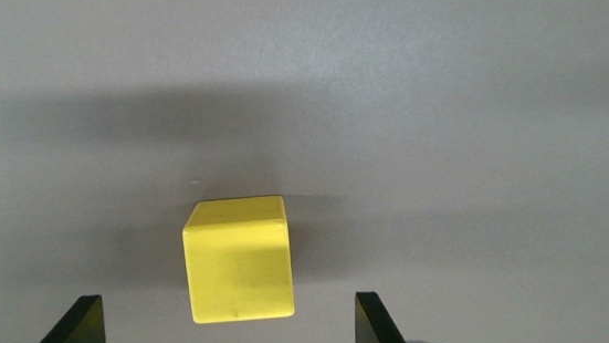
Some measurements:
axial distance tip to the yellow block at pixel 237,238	0.044 m
